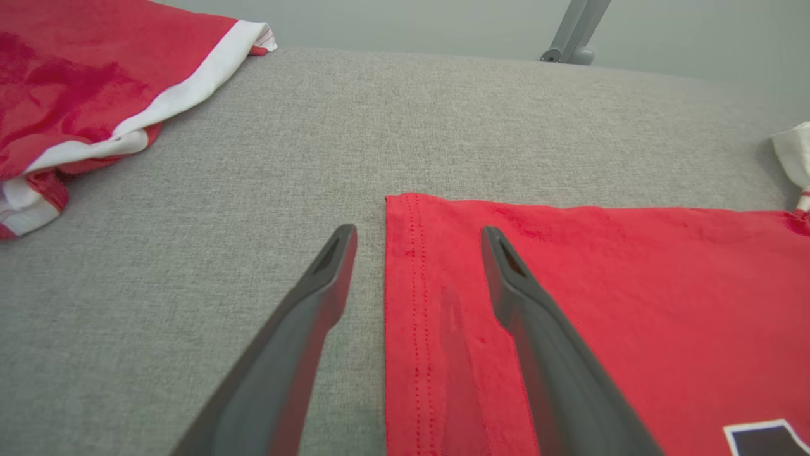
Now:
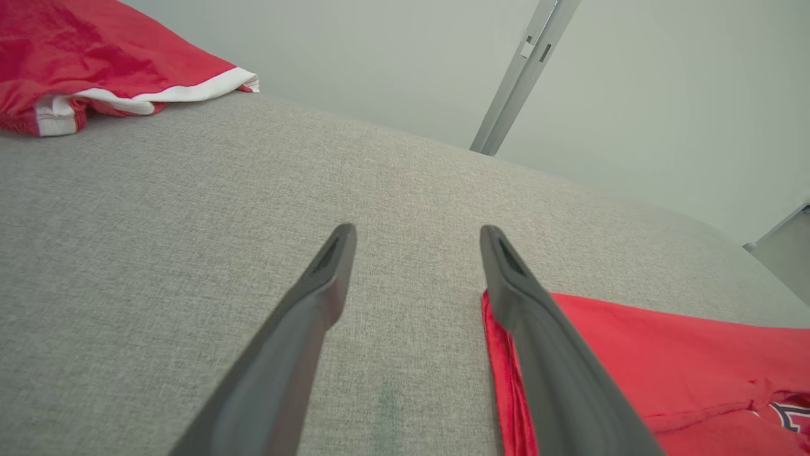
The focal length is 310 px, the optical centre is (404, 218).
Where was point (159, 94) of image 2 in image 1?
[146, 112]
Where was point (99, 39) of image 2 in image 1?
[32, 54]
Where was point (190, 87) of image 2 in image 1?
[185, 83]
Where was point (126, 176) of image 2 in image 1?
[142, 284]
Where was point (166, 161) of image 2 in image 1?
[187, 236]
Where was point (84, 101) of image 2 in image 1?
[46, 171]
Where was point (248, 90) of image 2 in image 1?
[262, 51]
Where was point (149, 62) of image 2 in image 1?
[114, 66]
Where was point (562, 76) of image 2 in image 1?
out of view
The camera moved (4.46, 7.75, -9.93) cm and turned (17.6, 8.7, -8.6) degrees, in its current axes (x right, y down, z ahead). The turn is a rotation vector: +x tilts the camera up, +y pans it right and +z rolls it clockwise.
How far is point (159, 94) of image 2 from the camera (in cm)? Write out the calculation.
Match in image 1: (146, 112)
Lens distortion: too large to triangulate
Estimated depth ≈ 27.1 cm
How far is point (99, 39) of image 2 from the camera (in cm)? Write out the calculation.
Match in image 1: (32, 54)
Lens distortion: too large to triangulate
Estimated depth ≈ 24.7 cm
